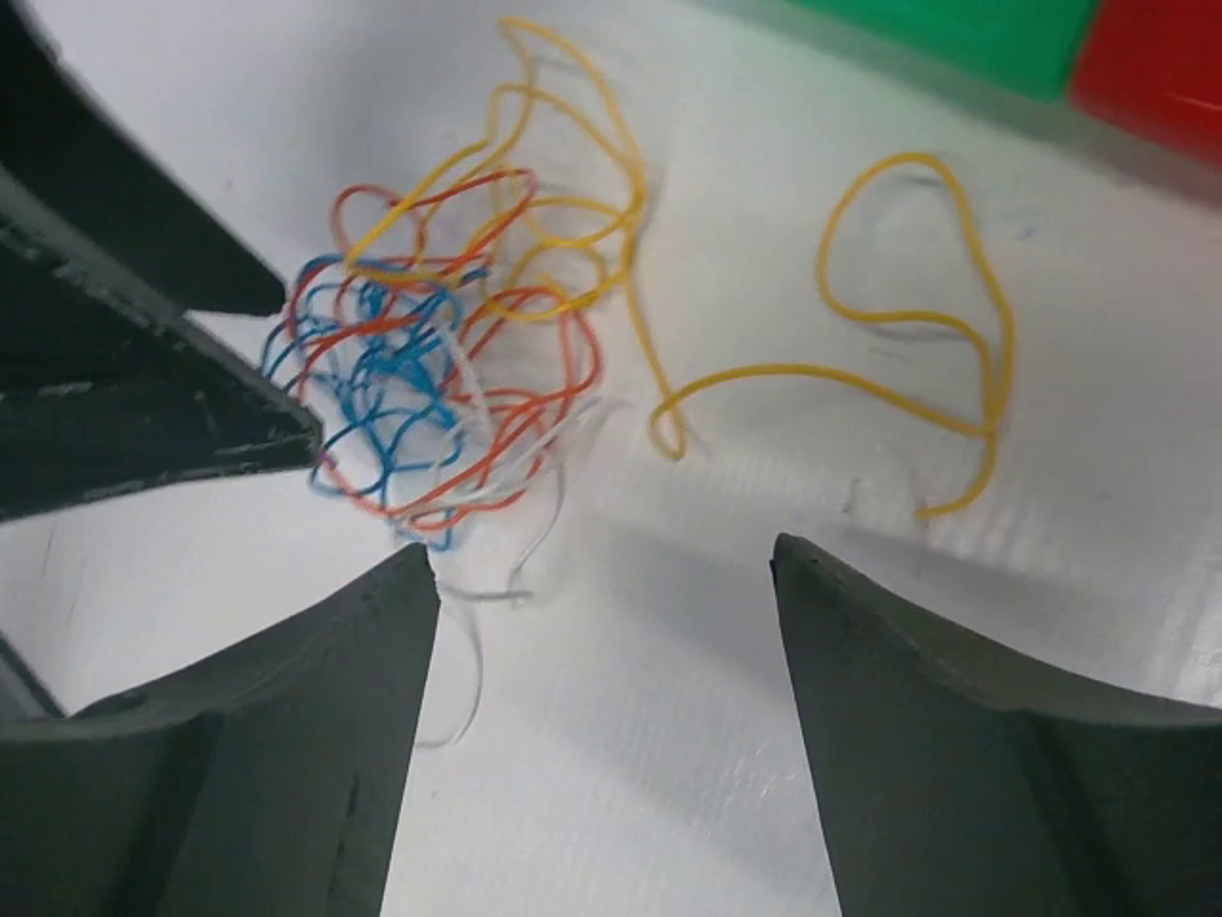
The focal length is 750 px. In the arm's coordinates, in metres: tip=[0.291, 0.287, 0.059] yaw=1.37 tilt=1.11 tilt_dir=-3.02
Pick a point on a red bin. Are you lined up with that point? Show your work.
Red bin: at (1148, 77)
Spot straight below the gripper: (713, 558)
Gap right in the image ≈ 0.096 m
Gap up in the image ≈ 0.076 m
Image right, in the arm's axes = (cos(yaw), sin(yaw)) = (cos(1.37), sin(1.37)) = (0.199, 0.980)
Image up, in the arm's axes = (-sin(yaw), cos(yaw)) = (-0.980, 0.199)
Move = gap right × image right + gap up × image up = 0.096 × (0.199, 0.980) + 0.076 × (-0.980, 0.199) = (-0.055, 0.109) m
New position = tip + move = (0.291, 0.287) + (-0.055, 0.109) = (0.236, 0.396) m
Distance to move = √((-0.055)² + 0.109²) = 0.122 m
Lined up (within 0.02 m)? 0.122 ≥ 0.02, so no
